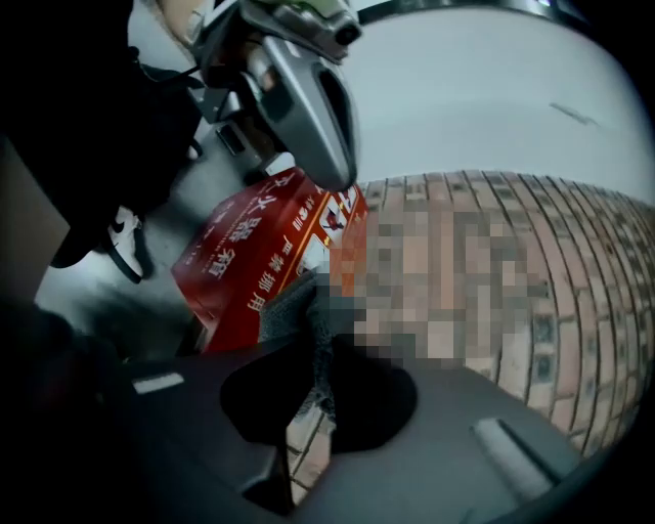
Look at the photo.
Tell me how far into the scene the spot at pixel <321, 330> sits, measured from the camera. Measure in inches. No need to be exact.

Maybe 4 in.

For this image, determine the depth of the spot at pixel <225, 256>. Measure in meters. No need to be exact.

Approximately 0.20 m.

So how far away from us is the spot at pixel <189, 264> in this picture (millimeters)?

Roughly 299 mm.

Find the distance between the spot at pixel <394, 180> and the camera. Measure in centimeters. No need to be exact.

About 45 cm.

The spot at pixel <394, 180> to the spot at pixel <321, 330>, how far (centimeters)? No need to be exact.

They're about 51 cm apart.

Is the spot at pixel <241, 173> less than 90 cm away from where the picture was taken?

Yes.

